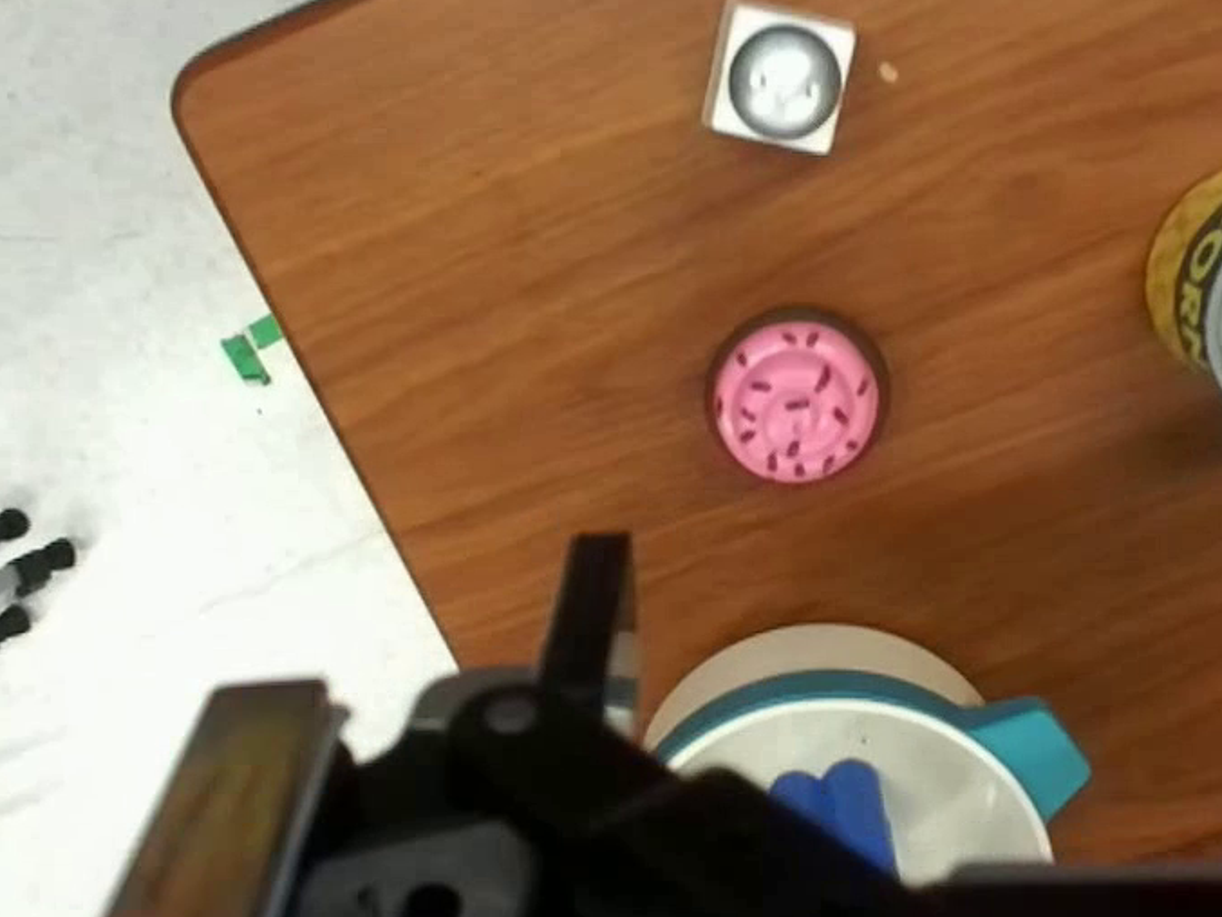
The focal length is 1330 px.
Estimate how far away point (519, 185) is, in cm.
37.4
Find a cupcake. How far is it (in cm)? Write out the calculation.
Position in the image: (798, 398)
Edges: (778, 319), (816, 481)
Size in pixels = √((816 - 778)² + (481 - 319)²) = 166 px
Actual size ≈ 4.5 cm
Distance = focal length · actual size / size in pixels = 1330 · 4.5 / 166 = 36.1 cm
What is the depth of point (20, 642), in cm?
121.4
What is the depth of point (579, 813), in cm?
10.0
